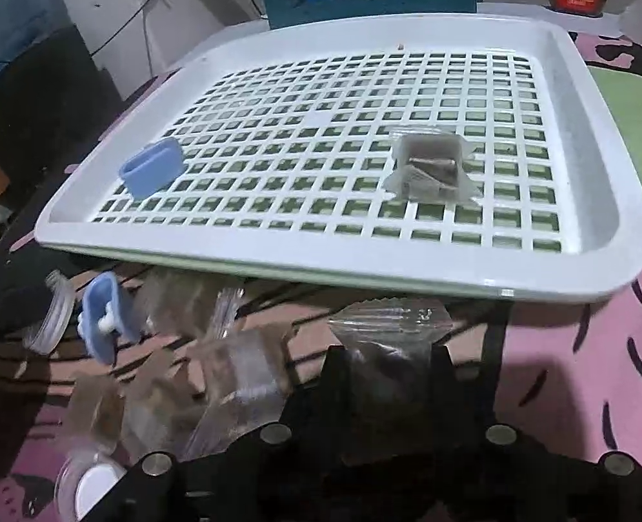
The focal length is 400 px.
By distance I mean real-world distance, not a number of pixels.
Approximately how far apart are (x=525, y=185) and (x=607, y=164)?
1.60 inches

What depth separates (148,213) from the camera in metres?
0.21

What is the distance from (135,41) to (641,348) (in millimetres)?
649

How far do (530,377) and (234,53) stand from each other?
0.36 m

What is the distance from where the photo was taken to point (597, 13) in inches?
12.52

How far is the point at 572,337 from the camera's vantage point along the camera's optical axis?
0.12 metres

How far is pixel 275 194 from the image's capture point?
7.48 inches

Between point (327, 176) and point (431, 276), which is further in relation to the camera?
point (327, 176)

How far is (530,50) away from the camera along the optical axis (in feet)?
0.77

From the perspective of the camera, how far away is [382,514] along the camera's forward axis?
0.10 m

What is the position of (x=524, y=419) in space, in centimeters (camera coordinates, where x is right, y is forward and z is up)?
(6.2, 10.6, -5.1)

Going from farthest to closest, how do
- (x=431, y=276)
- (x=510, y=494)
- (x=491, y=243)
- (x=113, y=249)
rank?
(x=113, y=249)
(x=491, y=243)
(x=431, y=276)
(x=510, y=494)

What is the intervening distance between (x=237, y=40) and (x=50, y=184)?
0.773 feet

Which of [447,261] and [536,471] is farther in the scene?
[447,261]

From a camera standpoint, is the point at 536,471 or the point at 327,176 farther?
the point at 327,176

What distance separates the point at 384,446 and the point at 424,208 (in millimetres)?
95

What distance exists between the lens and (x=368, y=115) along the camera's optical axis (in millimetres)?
221

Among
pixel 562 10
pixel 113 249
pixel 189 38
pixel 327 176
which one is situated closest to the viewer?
pixel 113 249

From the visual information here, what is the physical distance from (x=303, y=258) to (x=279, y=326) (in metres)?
0.04

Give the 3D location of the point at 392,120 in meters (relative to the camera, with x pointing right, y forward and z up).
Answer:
(0.039, 0.211, 0.079)

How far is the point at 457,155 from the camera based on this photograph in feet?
0.49

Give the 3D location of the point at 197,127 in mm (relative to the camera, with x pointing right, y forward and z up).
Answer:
(-95, 276, 98)

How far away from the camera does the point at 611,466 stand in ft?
0.18
